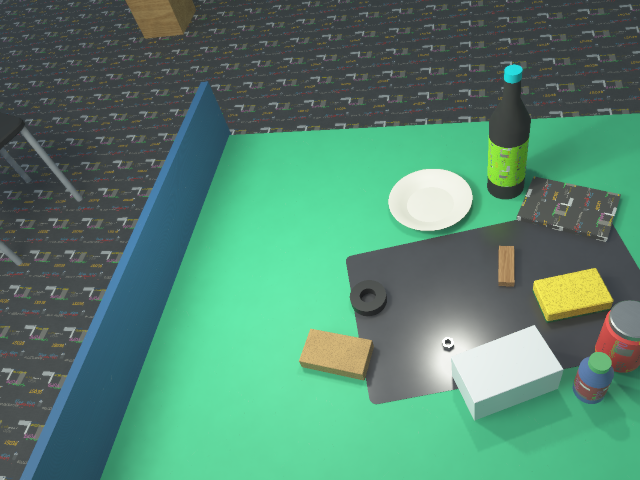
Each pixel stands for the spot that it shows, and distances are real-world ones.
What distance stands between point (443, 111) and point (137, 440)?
1865 mm

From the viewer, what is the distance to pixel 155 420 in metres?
1.040

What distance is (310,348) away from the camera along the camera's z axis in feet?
3.386

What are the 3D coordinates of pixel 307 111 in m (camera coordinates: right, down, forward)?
(-0.058, -0.600, 2.587)

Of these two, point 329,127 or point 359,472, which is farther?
point 329,127

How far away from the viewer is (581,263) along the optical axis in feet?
3.450

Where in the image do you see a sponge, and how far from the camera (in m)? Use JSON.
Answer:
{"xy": [572, 295], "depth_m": 0.980}

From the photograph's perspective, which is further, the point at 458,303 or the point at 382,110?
the point at 382,110

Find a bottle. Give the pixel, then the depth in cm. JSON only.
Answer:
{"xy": [593, 378], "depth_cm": 83.6}

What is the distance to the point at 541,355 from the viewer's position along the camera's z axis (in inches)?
34.69

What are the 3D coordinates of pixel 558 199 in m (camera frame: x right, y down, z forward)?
(0.490, -0.083, 1.138)

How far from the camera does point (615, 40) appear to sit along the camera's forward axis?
2.435 metres

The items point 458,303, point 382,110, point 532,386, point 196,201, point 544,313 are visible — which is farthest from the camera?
point 382,110

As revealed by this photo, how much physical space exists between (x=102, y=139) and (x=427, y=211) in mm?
2125

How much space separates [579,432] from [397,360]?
0.312 m

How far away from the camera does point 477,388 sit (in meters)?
0.871

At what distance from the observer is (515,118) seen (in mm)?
1026

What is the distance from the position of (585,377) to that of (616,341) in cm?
7.3

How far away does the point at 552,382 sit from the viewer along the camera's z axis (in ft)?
2.918
